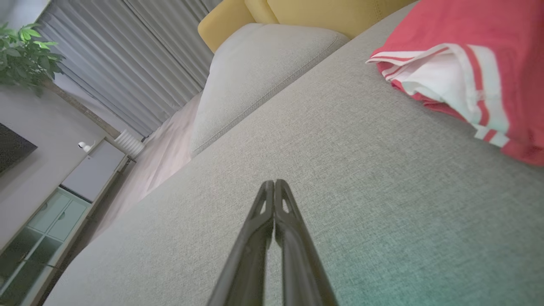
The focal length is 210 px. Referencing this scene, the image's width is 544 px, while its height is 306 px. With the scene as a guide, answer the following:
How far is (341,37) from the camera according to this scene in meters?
0.52

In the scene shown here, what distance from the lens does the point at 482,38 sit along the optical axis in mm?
129

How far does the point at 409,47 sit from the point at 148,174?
2.32 metres

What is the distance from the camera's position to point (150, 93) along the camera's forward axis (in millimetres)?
3340

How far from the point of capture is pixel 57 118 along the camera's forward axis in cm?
253.4

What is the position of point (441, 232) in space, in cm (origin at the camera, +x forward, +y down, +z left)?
(11.3, 3.4, -9.3)

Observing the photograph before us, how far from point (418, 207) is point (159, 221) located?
31.1cm

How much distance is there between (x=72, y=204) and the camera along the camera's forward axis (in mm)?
1861

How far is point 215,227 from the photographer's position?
0.22 m

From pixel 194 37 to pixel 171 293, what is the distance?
3616 mm

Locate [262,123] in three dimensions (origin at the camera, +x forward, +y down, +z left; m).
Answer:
(0.318, -0.071, 0.014)

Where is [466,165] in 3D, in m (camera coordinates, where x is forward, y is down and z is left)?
(0.124, -0.003, -0.118)

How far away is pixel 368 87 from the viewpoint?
22.3 cm

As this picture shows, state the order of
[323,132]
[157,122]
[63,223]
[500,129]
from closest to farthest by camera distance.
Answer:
[500,129] < [323,132] < [63,223] < [157,122]

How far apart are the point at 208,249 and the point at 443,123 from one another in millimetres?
223

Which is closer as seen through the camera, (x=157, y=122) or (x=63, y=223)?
(x=63, y=223)

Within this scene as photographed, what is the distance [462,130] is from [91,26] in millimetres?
4114

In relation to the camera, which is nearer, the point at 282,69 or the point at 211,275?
the point at 211,275

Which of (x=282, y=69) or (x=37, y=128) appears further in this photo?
(x=37, y=128)

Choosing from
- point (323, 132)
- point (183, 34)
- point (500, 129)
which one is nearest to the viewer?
point (500, 129)

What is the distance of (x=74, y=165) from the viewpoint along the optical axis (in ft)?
6.74

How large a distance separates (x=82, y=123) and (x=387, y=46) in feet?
12.52

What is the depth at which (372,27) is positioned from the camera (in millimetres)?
361
